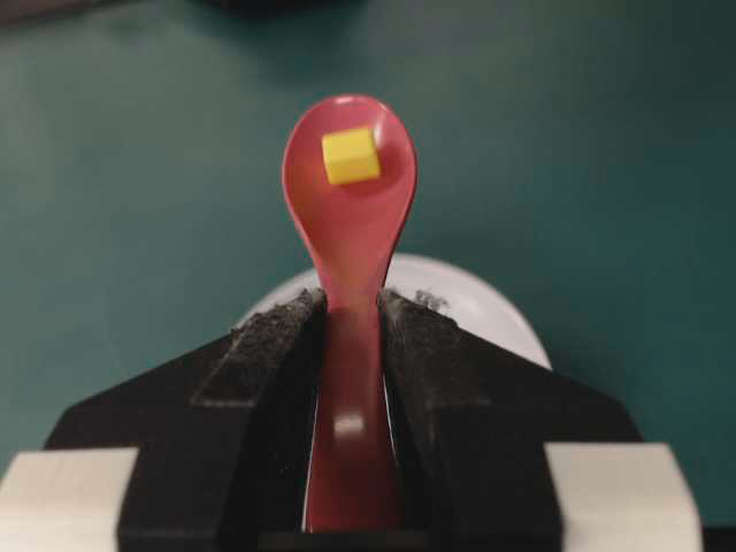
Nearer to camera: the point at (61, 234), or the point at (553, 266)?
The point at (553, 266)
Can you tell how far the point at (656, 377) is from the camera, in inches?
14.5 inches
What distance is the point at (702, 278) from the camera at, in inches?
15.5 inches
the camera and the point at (161, 17) less than 60 inches apart?
Yes
